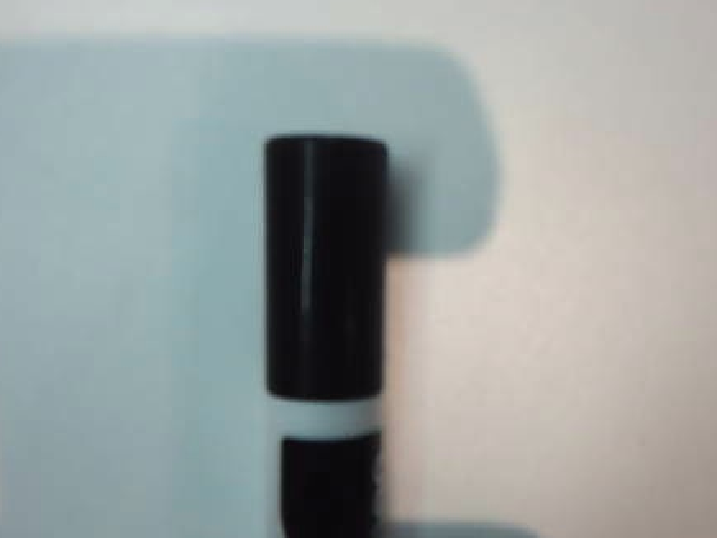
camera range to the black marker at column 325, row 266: 0.076 metres
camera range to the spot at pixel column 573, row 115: 0.085 metres
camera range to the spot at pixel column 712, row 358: 0.086 metres
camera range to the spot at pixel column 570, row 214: 0.086 metres
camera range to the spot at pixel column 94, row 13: 0.087 metres
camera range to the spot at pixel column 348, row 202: 0.075 metres
